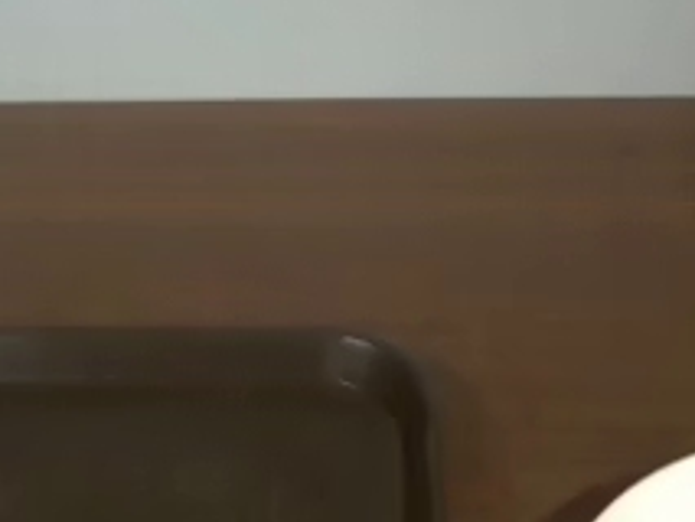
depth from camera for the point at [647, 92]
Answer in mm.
616 millimeters
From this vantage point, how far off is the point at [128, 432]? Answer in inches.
14.8 inches
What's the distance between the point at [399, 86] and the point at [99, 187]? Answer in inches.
7.5 inches
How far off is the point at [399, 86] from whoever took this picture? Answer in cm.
62.5 centimeters
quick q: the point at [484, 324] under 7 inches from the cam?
nope
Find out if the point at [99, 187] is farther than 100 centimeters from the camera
nope
